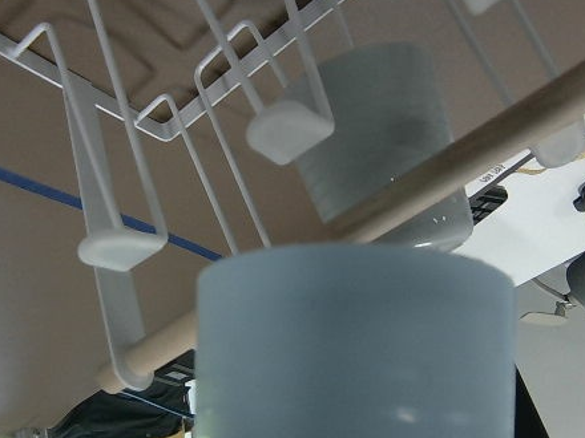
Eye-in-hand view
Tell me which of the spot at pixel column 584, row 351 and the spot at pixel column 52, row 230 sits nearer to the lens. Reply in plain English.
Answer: The spot at pixel column 52, row 230, by the look of it.
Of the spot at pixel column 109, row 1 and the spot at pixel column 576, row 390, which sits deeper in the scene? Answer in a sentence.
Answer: That would be the spot at pixel column 576, row 390.
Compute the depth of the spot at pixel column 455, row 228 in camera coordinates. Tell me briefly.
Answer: Looks like 24.5cm.
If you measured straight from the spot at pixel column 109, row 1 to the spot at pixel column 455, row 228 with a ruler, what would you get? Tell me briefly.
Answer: Best guess: 19.6cm.
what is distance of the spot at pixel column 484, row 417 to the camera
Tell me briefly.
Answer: 11.4cm, roughly.
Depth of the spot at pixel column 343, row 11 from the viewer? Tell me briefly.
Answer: Approximately 34.9cm.
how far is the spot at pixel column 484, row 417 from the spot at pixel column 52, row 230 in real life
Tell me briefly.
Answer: Approximately 38.0cm.
